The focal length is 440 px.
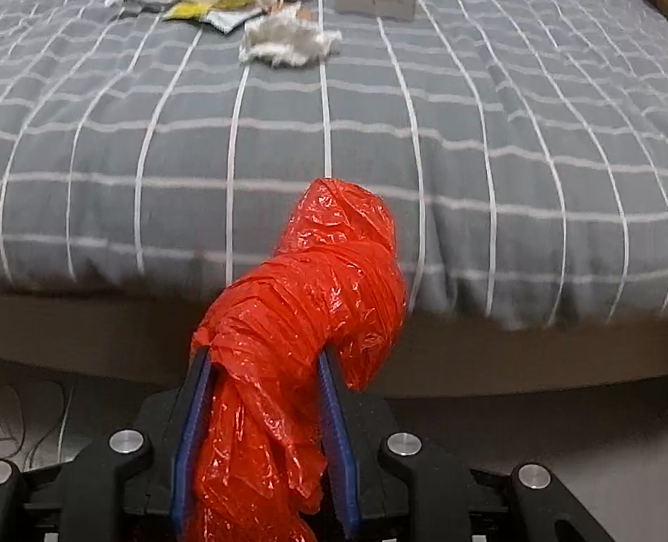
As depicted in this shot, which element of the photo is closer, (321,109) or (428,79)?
(321,109)

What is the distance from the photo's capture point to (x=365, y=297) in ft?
0.427

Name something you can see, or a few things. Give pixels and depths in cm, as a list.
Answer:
- grey checked bed (330,133): 22.0 cm
- crumpled tissue (291,45): 24.7 cm
- crumpled red plastic bag (302,331): 11.2 cm

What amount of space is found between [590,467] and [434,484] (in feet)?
2.482

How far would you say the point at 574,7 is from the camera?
0.422 metres

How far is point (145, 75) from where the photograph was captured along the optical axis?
25.6 centimetres

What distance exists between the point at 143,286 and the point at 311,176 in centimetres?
11.0

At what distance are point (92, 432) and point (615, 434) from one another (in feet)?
2.978

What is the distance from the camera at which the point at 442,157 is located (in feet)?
0.742

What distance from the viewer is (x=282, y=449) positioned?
0.090m

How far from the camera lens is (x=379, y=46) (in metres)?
0.288

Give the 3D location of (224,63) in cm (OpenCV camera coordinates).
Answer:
(-7.1, -14.0, 26.4)

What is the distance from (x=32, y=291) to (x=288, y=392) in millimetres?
221

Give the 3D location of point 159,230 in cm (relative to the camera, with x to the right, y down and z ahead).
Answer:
(-8.9, -2.0, 21.0)

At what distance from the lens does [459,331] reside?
296 mm

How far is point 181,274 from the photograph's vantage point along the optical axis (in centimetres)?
21.7

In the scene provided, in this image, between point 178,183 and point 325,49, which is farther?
point 325,49
